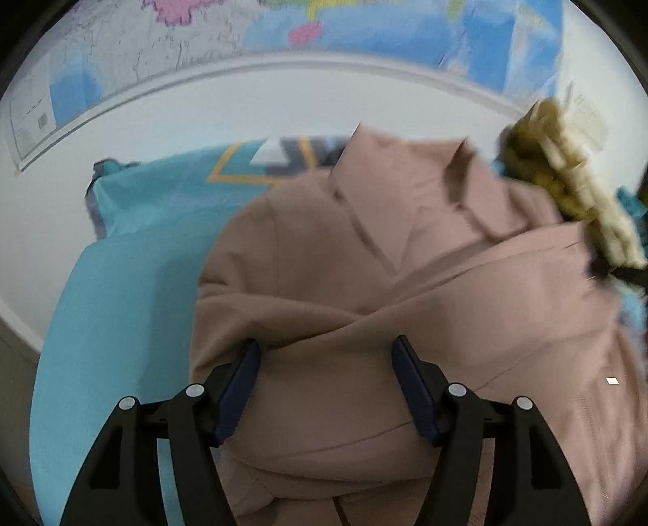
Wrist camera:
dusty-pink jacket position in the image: (364, 283)
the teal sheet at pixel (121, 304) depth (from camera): 6 in
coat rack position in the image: no coat rack visible
